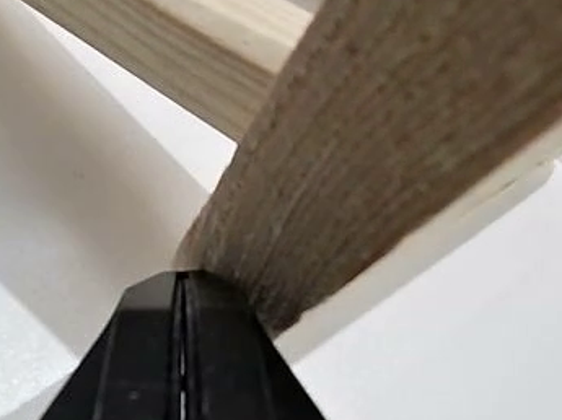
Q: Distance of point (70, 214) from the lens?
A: 140 mm.
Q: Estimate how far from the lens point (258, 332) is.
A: 73 mm.
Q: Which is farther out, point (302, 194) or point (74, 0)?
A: Point (74, 0).
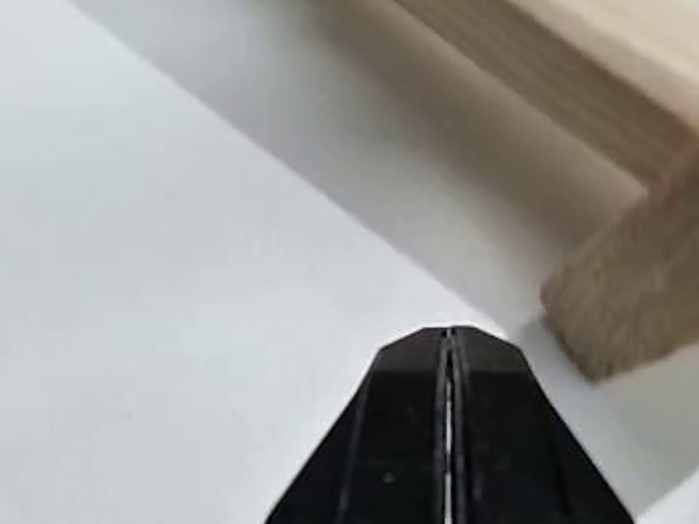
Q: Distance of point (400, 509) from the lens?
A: 59 mm.
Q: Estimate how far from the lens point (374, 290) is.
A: 133 mm.
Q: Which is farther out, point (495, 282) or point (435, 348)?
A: Point (495, 282).
